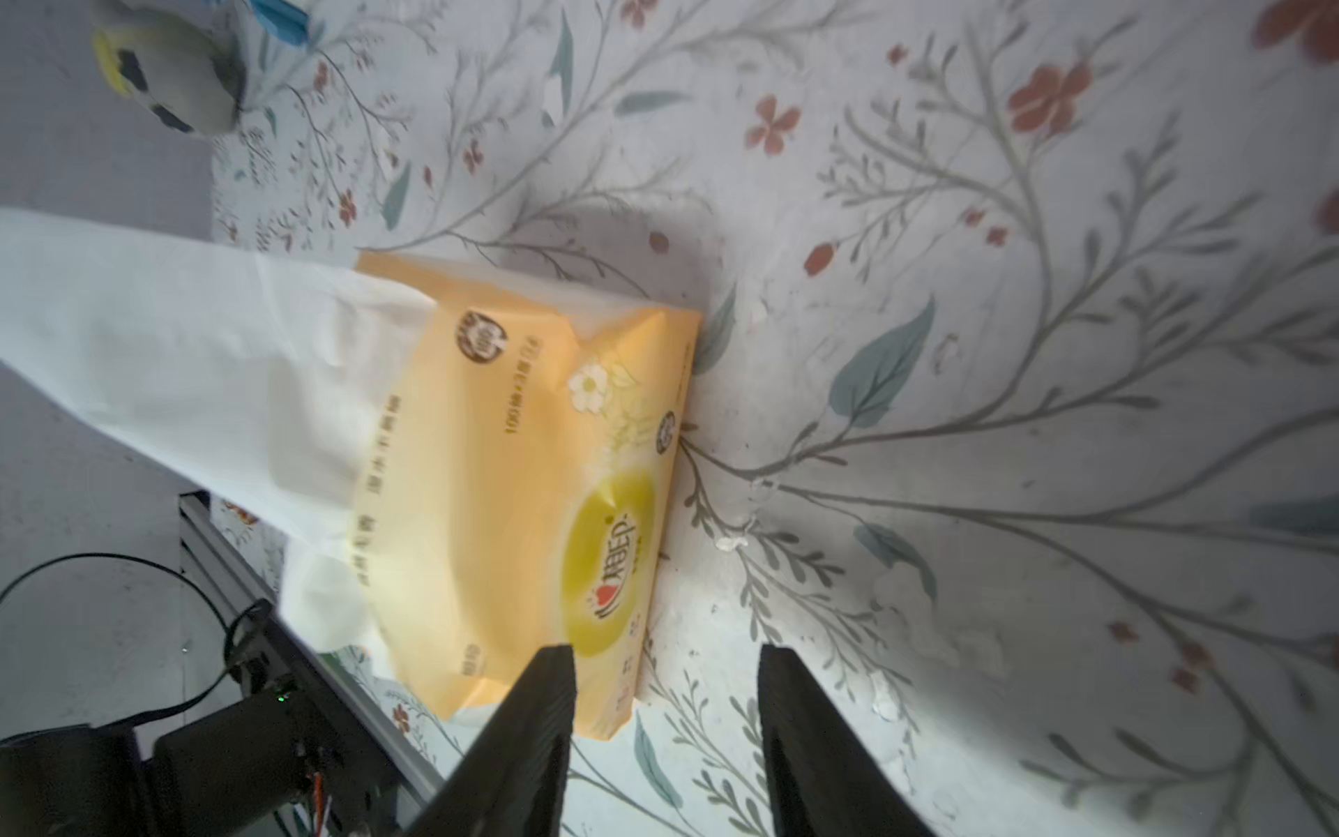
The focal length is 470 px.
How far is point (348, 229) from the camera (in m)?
0.253
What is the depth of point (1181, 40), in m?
0.083
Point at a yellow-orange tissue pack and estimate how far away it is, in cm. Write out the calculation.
Pixel: (513, 486)
Edges: (363, 473), (662, 525)
Span in pixels = √((662 − 363)² + (525 − 473)²) = 303 px
Real span ≈ 7.6 cm
Distance = focal length × real span / span in pixels = 470 × 7.6 / 303 = 11.8 cm
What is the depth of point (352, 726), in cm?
26.8
